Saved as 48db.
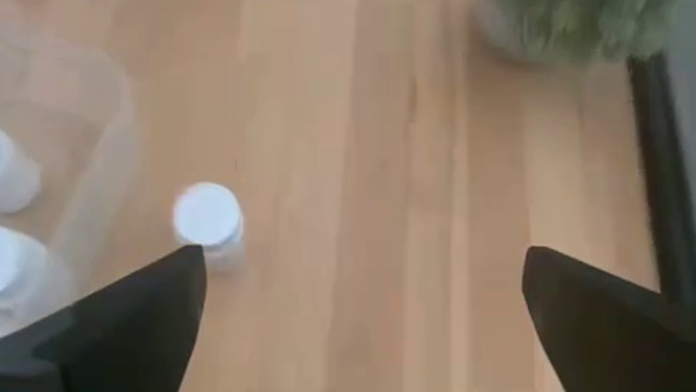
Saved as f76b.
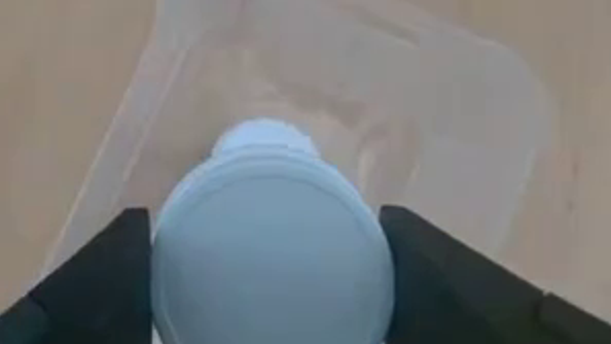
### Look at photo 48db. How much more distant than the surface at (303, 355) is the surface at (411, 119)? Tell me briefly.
About 6.6 cm further away.

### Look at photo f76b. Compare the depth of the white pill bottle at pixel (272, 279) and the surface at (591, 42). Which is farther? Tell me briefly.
The surface at (591, 42) sits farther back.

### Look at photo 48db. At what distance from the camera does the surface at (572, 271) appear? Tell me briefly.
Roughly 9.2 cm.

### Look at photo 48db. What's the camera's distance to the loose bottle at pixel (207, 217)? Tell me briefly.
Somewhere near 25.8 cm.

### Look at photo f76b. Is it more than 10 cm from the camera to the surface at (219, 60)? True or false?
True.

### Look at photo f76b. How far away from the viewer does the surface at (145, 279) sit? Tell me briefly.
Depth: 7.6 cm.

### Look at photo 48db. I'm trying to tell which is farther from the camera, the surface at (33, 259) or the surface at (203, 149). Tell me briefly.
The surface at (203, 149), it's more distant.

